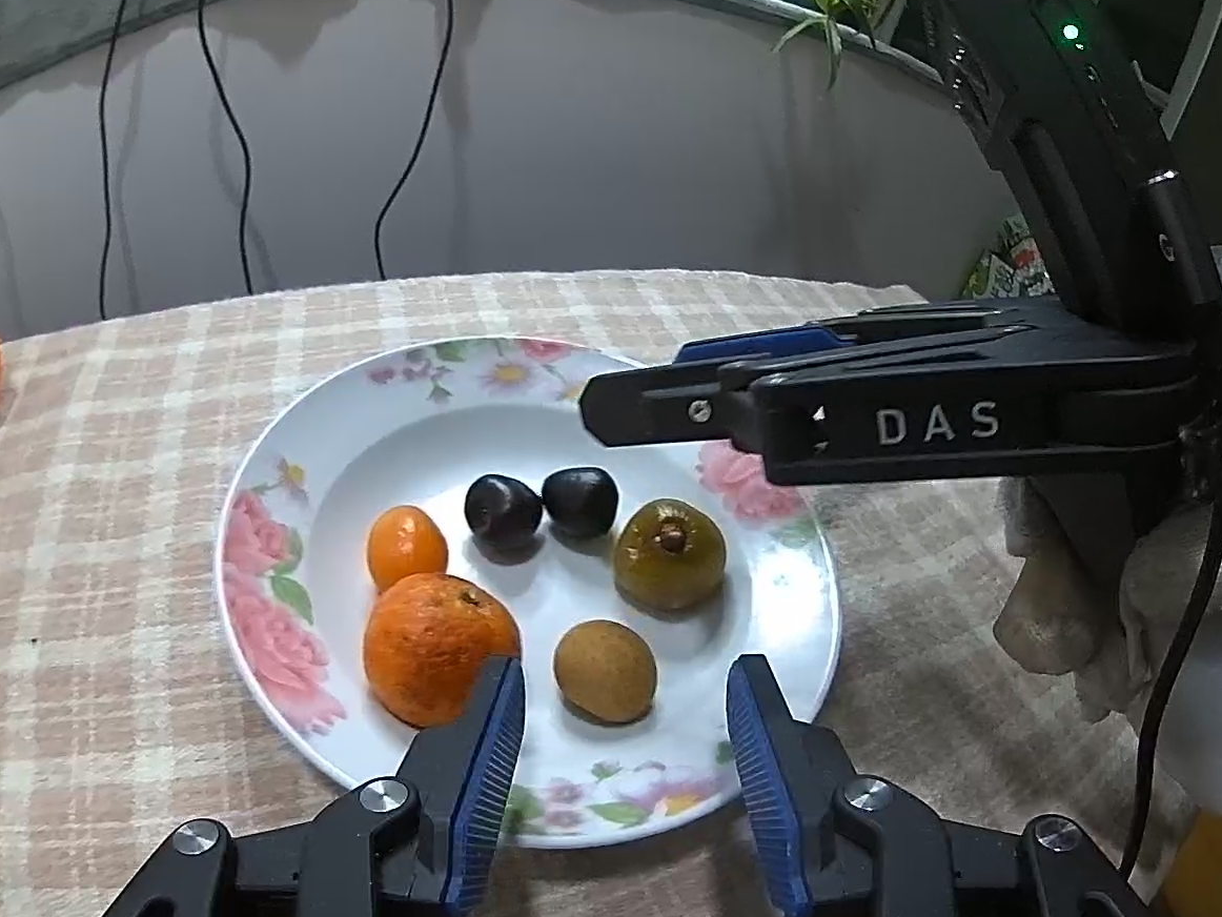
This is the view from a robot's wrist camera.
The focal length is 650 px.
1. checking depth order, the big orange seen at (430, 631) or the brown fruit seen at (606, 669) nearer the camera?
The big orange
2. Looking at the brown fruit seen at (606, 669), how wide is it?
Roughly 28 millimetres
